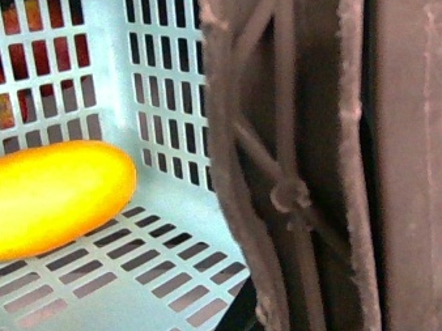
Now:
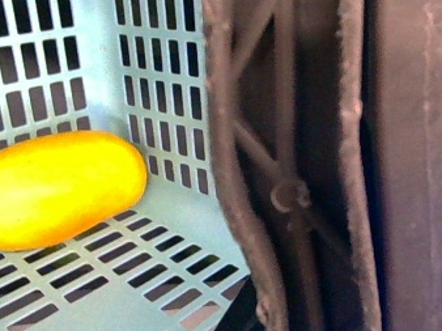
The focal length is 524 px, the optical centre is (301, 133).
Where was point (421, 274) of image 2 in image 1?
moved
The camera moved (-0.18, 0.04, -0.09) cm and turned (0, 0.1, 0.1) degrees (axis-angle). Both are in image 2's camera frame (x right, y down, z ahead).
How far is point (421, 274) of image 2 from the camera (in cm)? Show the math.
Match in image 1: it moved, so can't triangulate
Depth ≈ 7.0 cm
